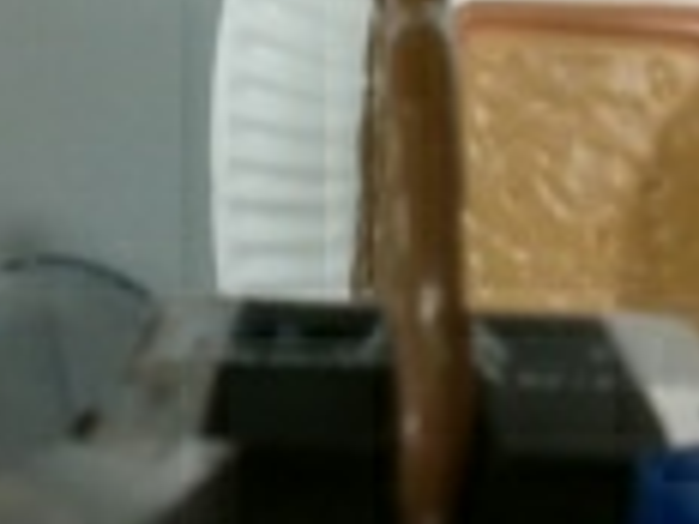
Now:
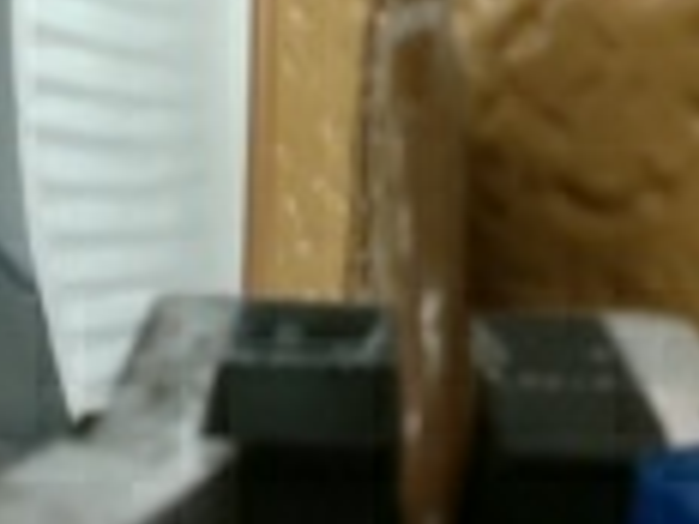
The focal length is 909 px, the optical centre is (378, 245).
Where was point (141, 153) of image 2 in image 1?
[318, 217]
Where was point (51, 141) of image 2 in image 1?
[241, 209]
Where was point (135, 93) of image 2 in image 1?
[315, 168]
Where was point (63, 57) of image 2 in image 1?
[255, 141]
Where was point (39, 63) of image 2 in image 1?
[233, 146]
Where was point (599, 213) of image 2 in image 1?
out of view
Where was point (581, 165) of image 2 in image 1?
out of view
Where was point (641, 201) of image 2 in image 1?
out of view
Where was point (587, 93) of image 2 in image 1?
out of view
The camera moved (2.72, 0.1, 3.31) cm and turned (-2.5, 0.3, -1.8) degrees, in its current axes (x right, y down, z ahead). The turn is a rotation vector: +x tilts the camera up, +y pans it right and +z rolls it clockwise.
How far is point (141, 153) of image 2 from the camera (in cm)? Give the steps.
Same point in image 1: (318, 217)
Lens distortion: small
With the camera's turn undone = (318, 217) rotated by (2.5, -0.3, 1.8) degrees = (315, 175)
Shift in x = 315 - 141 = 174 px
Pixels from centre = 315 - 378 = -63 px
Depth = (focal length · move right - pixels from centre · move ahead) / shift = (909 · 2.72 - (-63) · 3.31) / 174 = (2472.48 - (-208.53)) / 174 = 2681.01 / 174 = 15.4 cm
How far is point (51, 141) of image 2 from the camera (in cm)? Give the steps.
Same point in image 1: (241, 209)
Lens distortion: small
With the camera's turn undone = (241, 209) rotated by (2.5, -0.3, 1.8) degrees = (238, 165)
Shift in x = 238 - 51 = 187 px
Pixels from centre = 238 - 378 = -140 px
Depth = (focal length · move right - pixels from centre · move ahead) / shift = (909 · 2.72 - (-140) · 3.31) / 187 = (2472.48 - (-463.4)) / 187 = 2935.88 / 187 = 15.7 cm
